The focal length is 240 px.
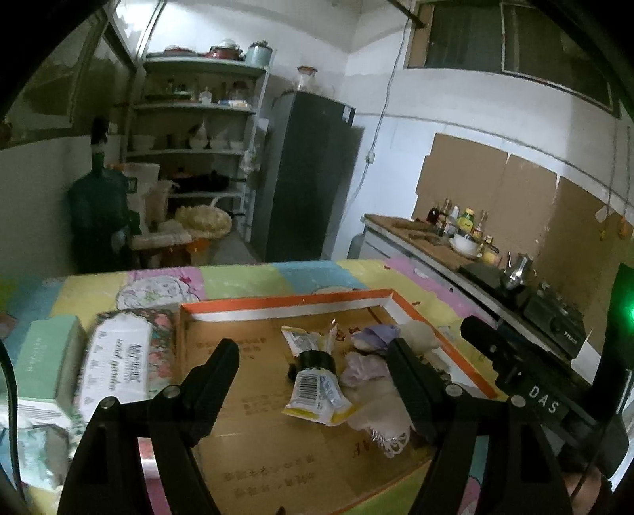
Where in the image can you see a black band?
[316,360]

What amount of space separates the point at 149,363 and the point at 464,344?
40.4 cm

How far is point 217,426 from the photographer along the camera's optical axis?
158 millimetres

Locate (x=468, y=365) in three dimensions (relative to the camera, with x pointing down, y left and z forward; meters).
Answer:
(0.109, -0.187, 0.240)

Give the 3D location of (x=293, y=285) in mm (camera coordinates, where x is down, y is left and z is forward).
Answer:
(15, 35, 381)

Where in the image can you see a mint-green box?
(44,361)

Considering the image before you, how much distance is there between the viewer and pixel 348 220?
220.3 centimetres

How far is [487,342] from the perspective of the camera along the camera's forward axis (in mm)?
127

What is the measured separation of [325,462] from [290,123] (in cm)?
187.6

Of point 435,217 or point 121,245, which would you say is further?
point 435,217

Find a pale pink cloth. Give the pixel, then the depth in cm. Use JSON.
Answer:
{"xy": [363, 367], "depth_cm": 21.5}

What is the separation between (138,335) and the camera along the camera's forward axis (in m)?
0.151

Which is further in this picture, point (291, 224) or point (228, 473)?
point (291, 224)

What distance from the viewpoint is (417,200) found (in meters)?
1.541

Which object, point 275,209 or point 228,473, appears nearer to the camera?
point 228,473

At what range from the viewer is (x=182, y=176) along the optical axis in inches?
61.31

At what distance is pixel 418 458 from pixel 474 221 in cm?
143.7

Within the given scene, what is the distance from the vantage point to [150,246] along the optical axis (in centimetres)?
76.5

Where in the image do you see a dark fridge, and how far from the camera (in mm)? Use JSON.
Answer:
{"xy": [305, 178], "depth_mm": 1857}

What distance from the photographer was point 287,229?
2034mm

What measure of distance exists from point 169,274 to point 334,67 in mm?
2693
